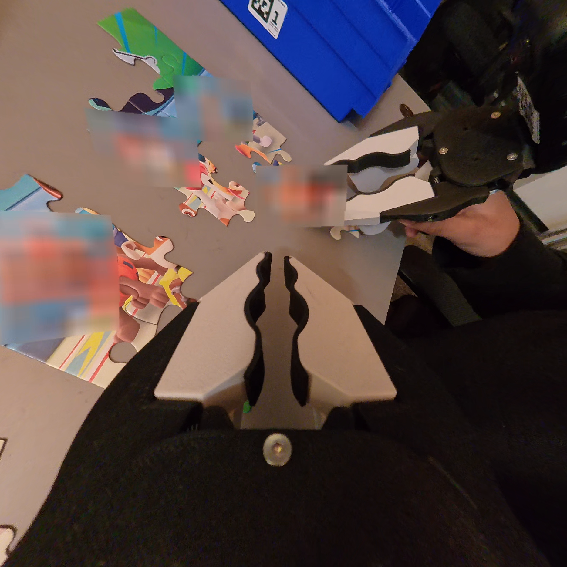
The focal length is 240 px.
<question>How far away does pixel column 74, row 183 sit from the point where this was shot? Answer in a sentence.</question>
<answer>Pixel column 74, row 183 sits about 163 millimeters away.</answer>
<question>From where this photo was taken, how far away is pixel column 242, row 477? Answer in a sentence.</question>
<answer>Pixel column 242, row 477 sits about 46 millimeters away.</answer>
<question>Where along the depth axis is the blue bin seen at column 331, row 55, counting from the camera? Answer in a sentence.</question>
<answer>I'd estimate 257 millimeters.</answer>
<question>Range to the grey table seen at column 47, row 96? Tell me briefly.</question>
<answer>Depth: 169 millimeters.</answer>
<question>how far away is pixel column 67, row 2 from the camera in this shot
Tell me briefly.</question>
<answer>About 192 millimeters.</answer>
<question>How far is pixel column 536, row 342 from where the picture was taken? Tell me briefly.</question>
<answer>About 229 millimeters.</answer>
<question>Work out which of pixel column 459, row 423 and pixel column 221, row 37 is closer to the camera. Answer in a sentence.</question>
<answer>That's pixel column 459, row 423.</answer>
